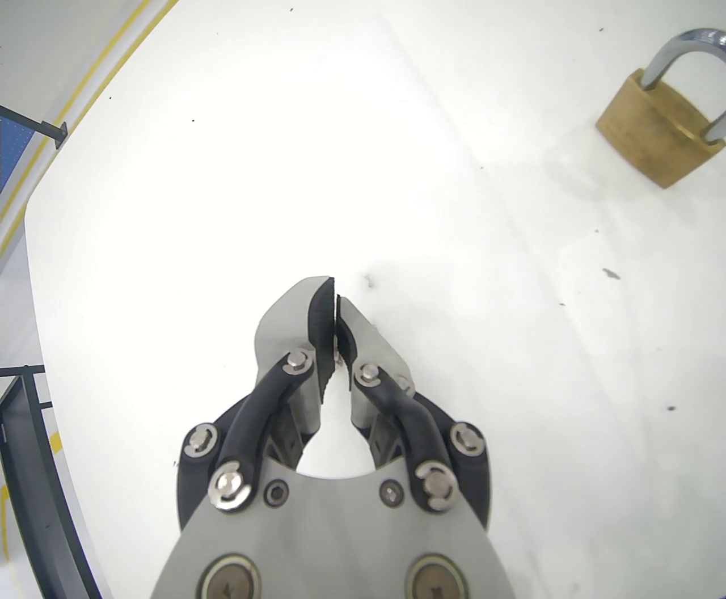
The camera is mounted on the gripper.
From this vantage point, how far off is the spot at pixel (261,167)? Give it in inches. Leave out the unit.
7.6
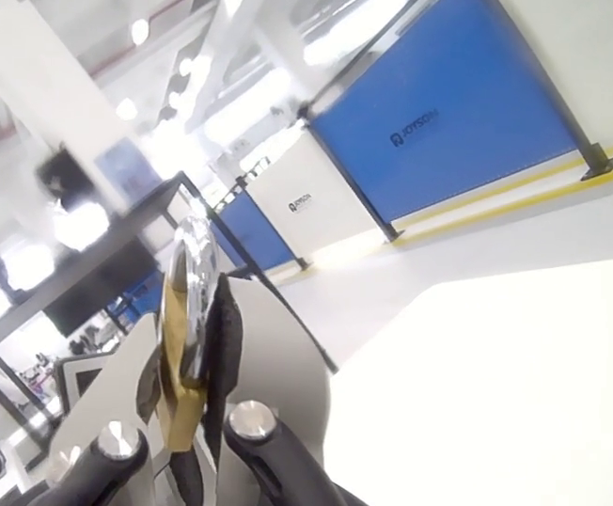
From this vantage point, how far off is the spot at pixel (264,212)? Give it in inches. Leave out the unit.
182.5
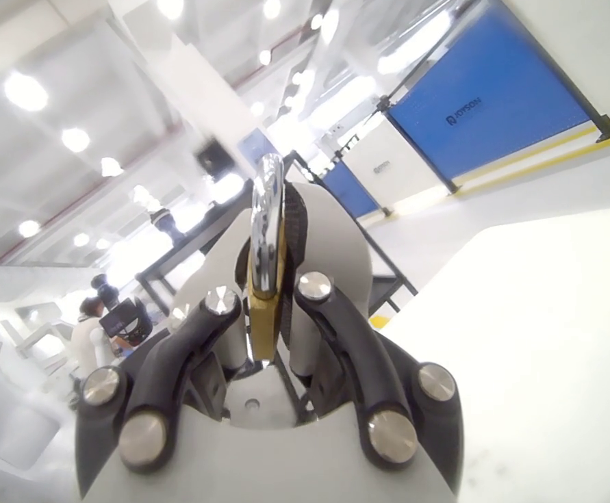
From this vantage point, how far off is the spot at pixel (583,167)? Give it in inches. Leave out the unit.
74.0
